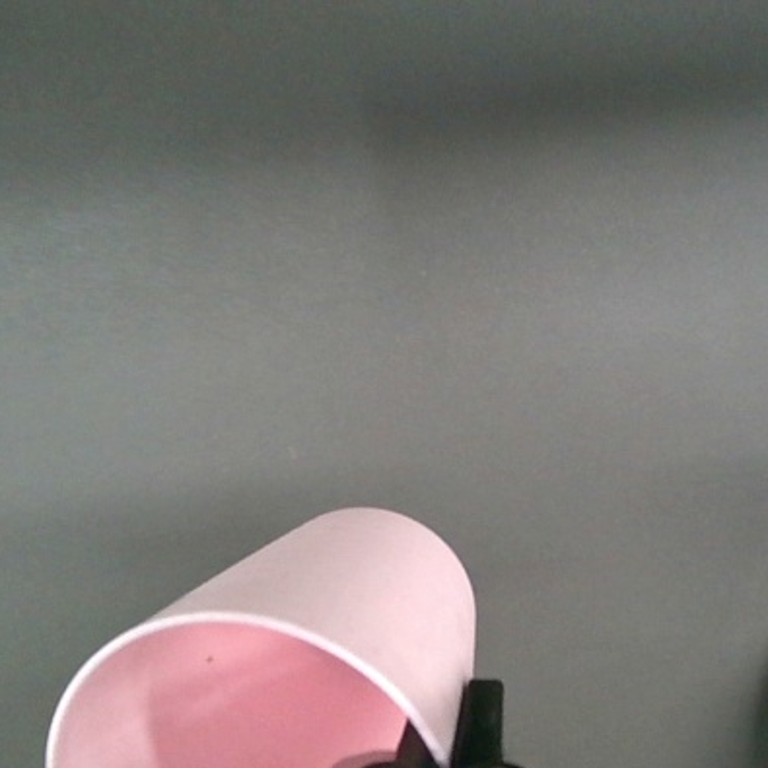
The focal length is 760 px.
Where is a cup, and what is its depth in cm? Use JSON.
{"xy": [263, 700], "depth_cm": 17.7}
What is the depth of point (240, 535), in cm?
40.8
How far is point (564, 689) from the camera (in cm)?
43.7
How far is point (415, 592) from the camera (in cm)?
15.1
